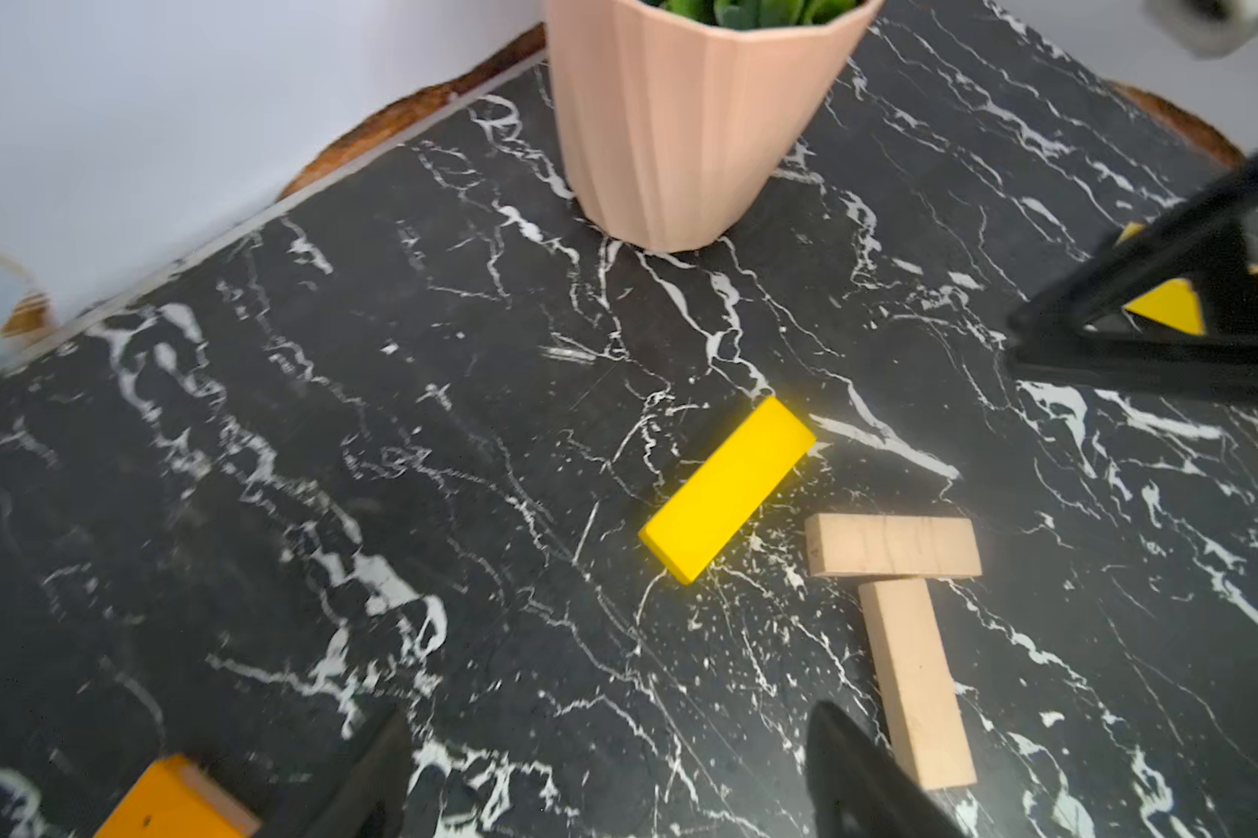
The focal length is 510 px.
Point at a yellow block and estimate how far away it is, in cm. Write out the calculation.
Location: (706, 512)
Endpoints: (662, 560), (794, 417)
Apparent span = √((794 - 662)² + (560 - 417)²) = 195 px
True span ≈ 9.1 cm
Distance = focal length · true span / apparent span = 510 · 9.1 / 195 = 23.8 cm
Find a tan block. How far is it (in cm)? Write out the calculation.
Location: (918, 689)
Endpoints: (881, 692), (951, 675)
Apparent span = √((951 - 881)² + (692 - 675)²) = 72 px
True span ≈ 3.0 cm
Distance = focal length · true span / apparent span = 510 · 3.0 / 72 = 21.2 cm
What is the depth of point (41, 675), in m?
0.192
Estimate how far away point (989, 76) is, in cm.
36.4
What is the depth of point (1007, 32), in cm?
38.3
